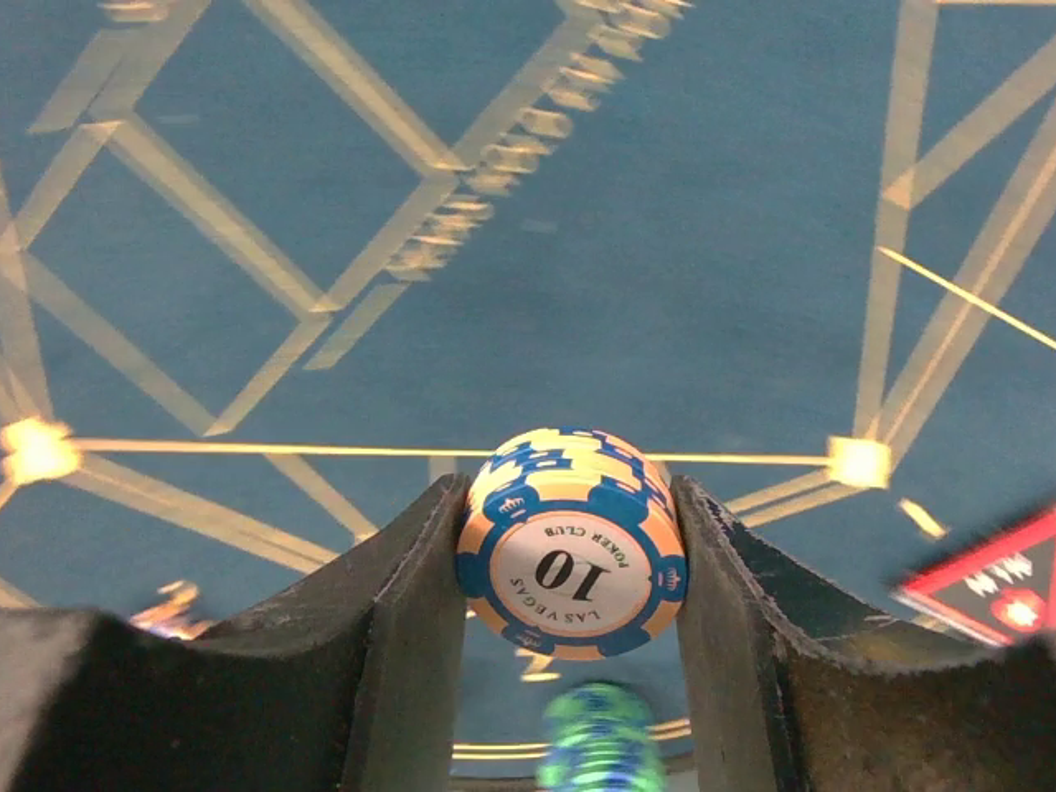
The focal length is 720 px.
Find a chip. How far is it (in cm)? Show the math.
Position in the image: (573, 560)
Edges: (571, 429), (571, 659)
Span in pixels = 659 − 429 = 230 px
Actual span ≈ 4.2 cm
Depth = focal length × actual span / span in pixels = 720 × 4.2 / 230 = 13.1 cm
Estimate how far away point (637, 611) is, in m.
0.13
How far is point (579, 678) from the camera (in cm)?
27.8
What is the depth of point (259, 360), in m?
0.24
